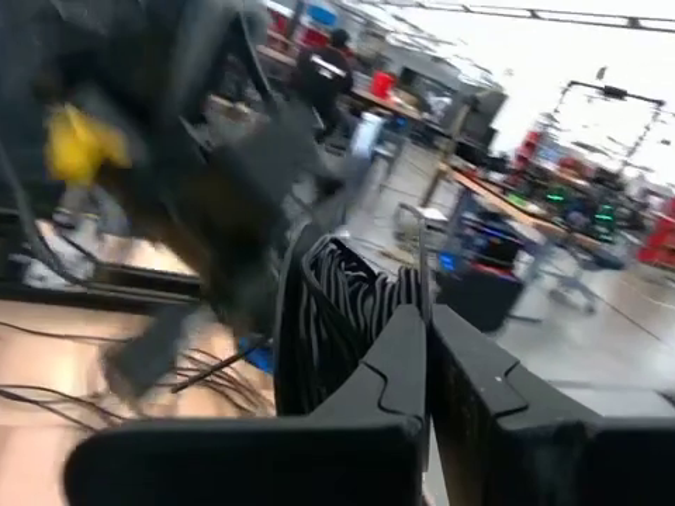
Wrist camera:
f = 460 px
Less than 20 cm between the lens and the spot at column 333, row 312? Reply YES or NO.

YES

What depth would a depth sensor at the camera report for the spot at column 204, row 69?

21.8 cm

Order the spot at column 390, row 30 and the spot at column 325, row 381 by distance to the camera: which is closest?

the spot at column 325, row 381

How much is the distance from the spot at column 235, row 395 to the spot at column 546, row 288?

415.6 cm

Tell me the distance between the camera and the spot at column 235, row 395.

47.2 cm

